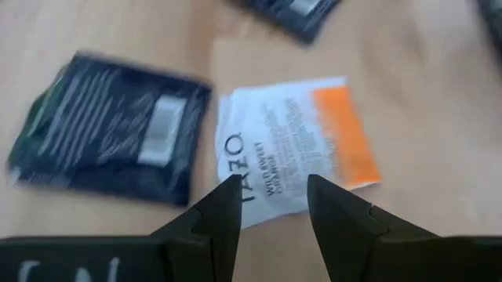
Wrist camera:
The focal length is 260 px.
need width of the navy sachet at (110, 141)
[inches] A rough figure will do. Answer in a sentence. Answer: A gripper closing on the navy sachet at (110, 141) needs an opening of about 3 inches.
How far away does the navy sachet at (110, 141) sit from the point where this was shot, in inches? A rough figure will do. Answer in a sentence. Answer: The navy sachet at (110, 141) lies at roughly 4 inches from the camera.
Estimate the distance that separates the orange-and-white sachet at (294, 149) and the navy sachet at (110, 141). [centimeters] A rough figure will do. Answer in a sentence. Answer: From the orange-and-white sachet at (294, 149) to the navy sachet at (110, 141) it is 8 centimeters.
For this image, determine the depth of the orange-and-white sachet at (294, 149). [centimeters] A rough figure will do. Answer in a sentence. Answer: The orange-and-white sachet at (294, 149) appears at a camera distance of 13 centimeters.
